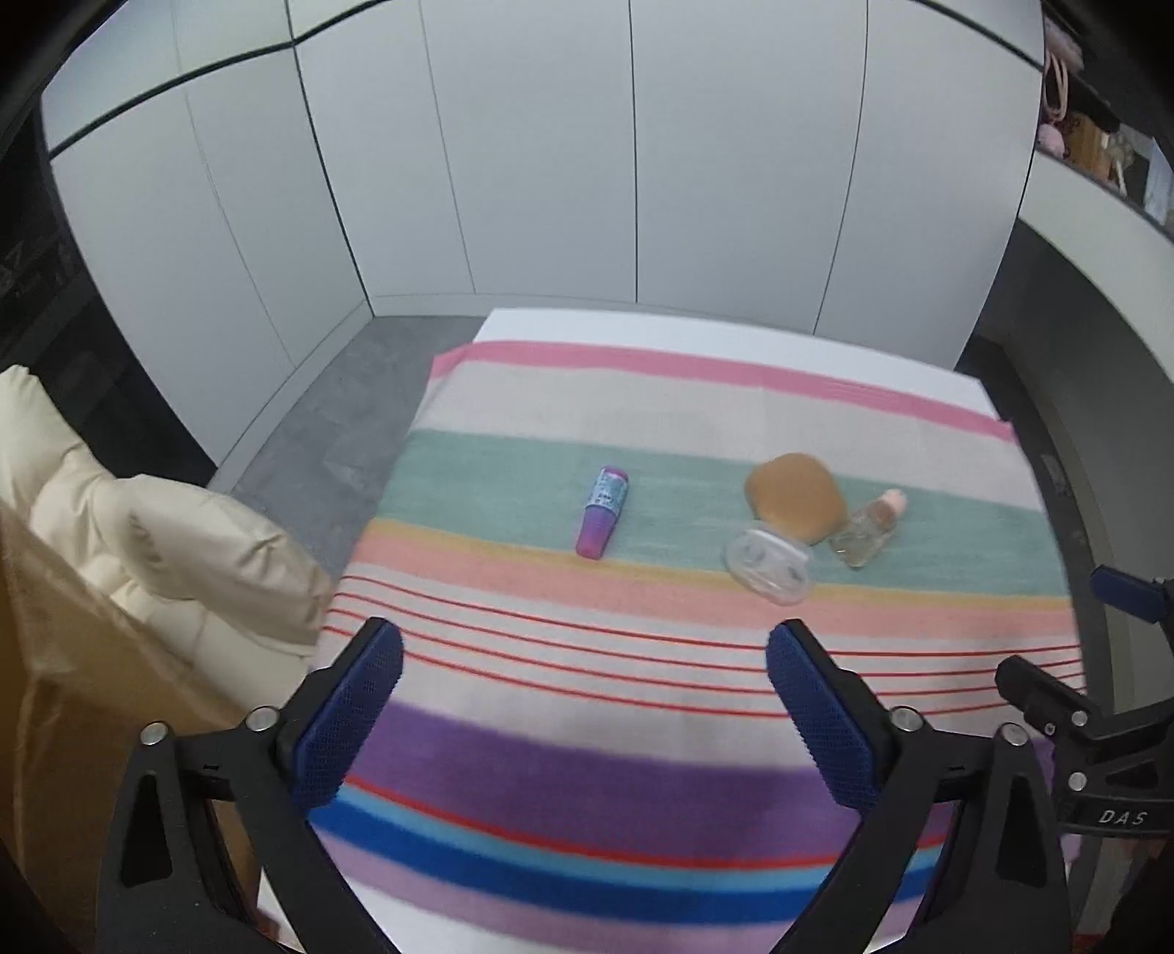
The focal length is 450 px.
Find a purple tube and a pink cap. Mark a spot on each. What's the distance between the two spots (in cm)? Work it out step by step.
Purple tube: at (604, 522), depth ≈ 25.7 cm
Pink cap: at (895, 500), depth ≈ 23.9 cm
Offset across the image ≈ 18.8 cm
Depth offset = 25.7 - 23.9 = 1.8 cm
Straight-line distance = √(offset across the image² + depth offset²) = √(18.8² + 1.8²) = 18.9 cm
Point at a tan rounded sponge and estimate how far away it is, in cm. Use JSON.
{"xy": [795, 497], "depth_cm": 25.4}
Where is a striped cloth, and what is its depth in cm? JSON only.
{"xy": [661, 705], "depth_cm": 20.6}
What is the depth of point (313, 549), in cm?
81.7
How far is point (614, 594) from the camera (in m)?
0.243
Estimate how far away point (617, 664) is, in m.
0.220
